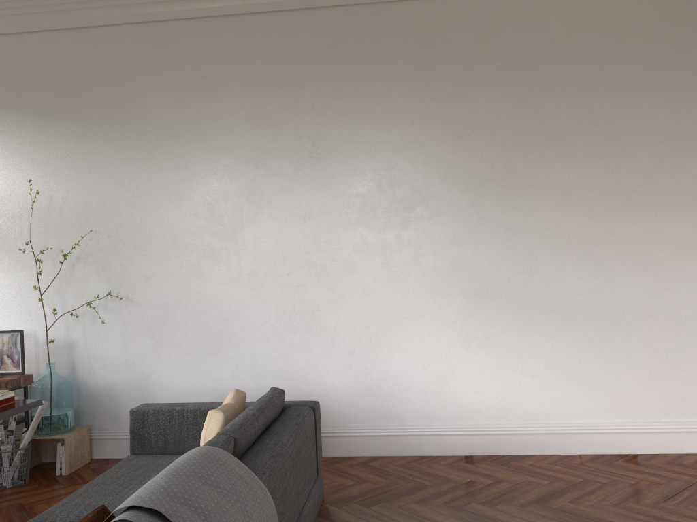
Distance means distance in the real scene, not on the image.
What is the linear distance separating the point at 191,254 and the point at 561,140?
10.2 ft

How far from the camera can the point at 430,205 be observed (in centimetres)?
483

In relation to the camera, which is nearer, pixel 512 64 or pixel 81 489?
pixel 81 489

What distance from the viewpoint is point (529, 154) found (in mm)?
4754

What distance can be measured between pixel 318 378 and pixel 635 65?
3500mm

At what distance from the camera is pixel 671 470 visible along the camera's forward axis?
4.26 meters

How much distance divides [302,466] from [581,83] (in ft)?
11.7

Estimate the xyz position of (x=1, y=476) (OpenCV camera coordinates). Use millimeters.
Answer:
(-2577, 1508, 4484)

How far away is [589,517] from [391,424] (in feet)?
5.69

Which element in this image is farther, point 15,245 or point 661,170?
point 15,245

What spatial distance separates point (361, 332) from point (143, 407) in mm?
1771

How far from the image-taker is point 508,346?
4774 millimetres

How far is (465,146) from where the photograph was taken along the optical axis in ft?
15.8

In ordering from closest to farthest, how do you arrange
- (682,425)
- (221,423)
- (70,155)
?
1. (221,423)
2. (682,425)
3. (70,155)

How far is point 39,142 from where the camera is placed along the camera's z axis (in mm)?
5162

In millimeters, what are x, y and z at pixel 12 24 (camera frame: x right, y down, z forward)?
(-2872, -2141, 5160)

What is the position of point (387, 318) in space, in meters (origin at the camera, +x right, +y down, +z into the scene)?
(0.32, 0.36, 4.87)

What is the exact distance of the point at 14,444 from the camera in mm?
4716

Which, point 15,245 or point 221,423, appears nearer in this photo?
point 221,423

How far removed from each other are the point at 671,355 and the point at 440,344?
1.76 meters

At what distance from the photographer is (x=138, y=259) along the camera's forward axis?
5.08m

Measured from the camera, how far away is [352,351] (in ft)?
16.1

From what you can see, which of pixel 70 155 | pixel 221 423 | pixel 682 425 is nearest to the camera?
pixel 221 423
